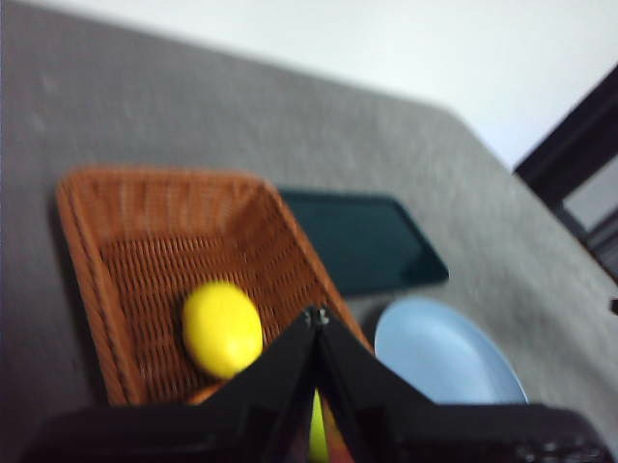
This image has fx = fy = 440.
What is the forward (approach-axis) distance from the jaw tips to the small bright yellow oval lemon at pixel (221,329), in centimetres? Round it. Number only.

15

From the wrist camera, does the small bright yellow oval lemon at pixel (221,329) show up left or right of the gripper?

left

